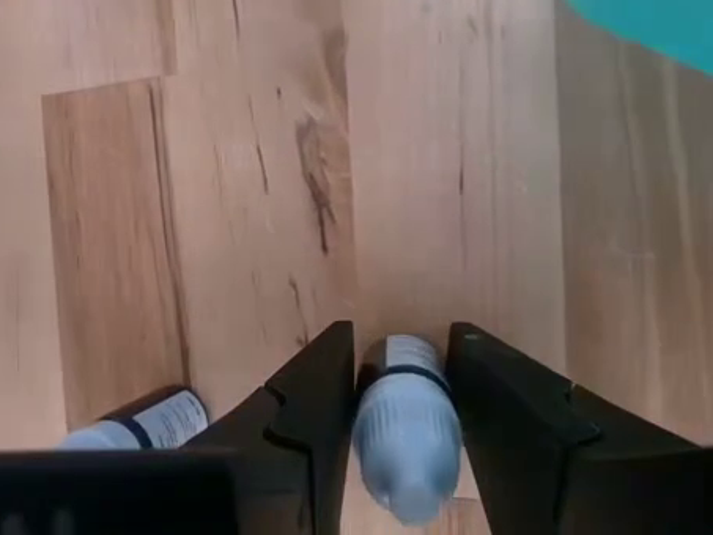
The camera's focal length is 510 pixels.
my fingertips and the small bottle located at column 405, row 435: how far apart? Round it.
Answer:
Looks like 4 cm.
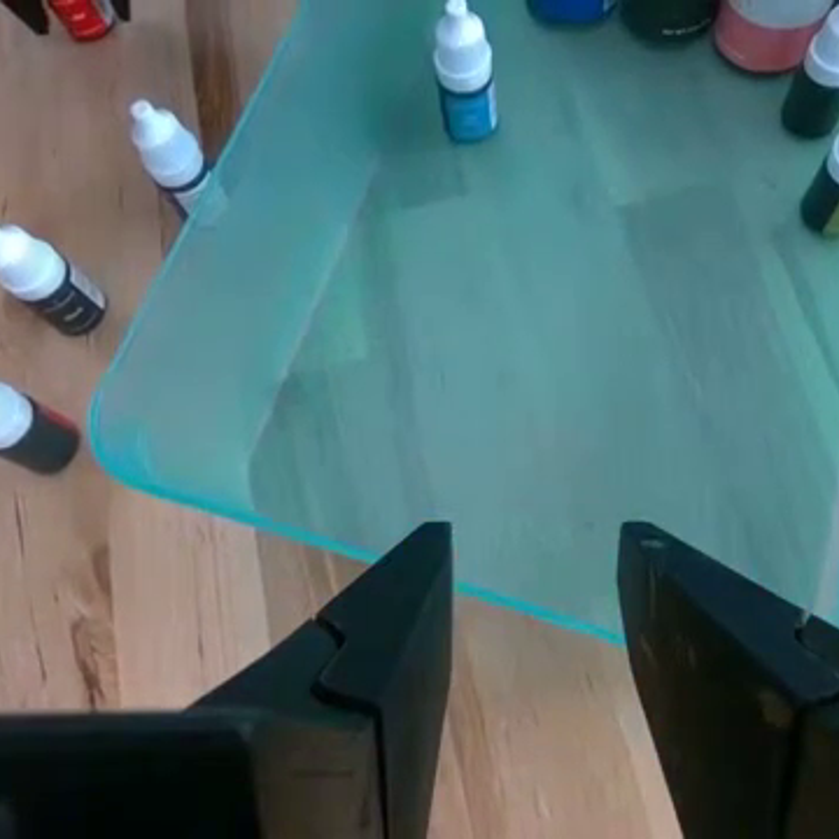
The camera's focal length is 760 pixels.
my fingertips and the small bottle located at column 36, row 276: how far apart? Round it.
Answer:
Looks like 19 cm.
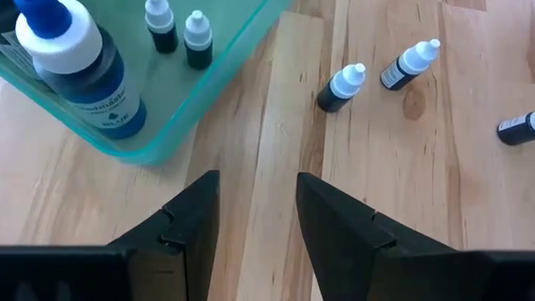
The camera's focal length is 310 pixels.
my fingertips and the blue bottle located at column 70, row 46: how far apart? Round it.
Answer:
Looks like 9 cm.
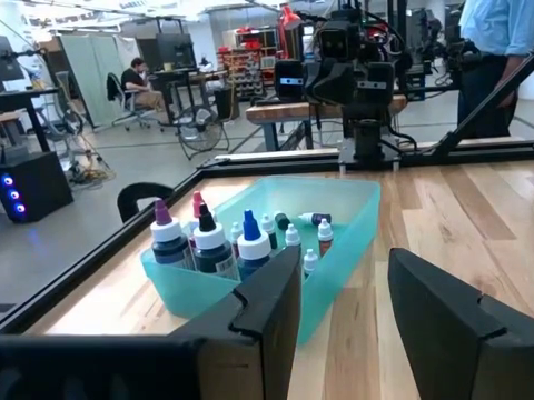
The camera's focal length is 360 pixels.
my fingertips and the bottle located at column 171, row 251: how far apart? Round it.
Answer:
Looks like 29 cm.
